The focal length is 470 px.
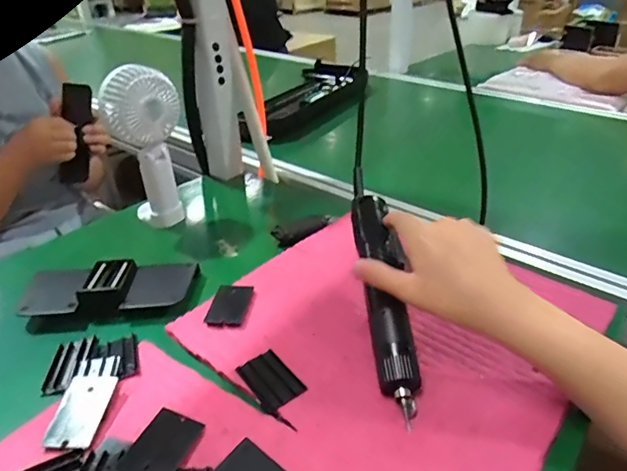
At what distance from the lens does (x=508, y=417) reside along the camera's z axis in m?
0.347

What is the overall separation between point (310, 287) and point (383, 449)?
0.632ft

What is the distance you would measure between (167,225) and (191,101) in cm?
19.4

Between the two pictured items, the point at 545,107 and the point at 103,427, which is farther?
the point at 545,107

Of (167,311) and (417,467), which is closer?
(417,467)

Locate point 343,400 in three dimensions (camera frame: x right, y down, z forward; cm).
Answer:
(2.4, 13.0, 36.9)

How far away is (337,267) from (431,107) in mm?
946

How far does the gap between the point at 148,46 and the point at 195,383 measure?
208.2 centimetres

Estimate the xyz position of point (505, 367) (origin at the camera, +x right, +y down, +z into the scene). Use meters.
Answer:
(0.163, 0.112, 0.388)

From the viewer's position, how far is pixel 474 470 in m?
0.315

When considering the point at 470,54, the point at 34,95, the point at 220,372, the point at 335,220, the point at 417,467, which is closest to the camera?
the point at 417,467

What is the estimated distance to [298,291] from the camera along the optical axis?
0.485 metres

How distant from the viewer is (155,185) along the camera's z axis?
0.591 m

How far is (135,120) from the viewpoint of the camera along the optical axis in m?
0.539

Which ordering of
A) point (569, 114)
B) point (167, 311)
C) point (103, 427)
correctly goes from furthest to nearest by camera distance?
point (569, 114) > point (167, 311) > point (103, 427)

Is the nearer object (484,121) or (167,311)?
(167,311)

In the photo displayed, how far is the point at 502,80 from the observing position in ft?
3.869

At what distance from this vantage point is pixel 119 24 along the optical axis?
6.876ft

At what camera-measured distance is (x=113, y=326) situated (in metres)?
0.461

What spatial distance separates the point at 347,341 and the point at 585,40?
1525 millimetres

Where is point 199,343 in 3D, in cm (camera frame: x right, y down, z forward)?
(-10.2, 9.7, 42.8)

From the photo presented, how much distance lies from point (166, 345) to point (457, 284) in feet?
0.860

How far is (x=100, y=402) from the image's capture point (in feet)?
1.211
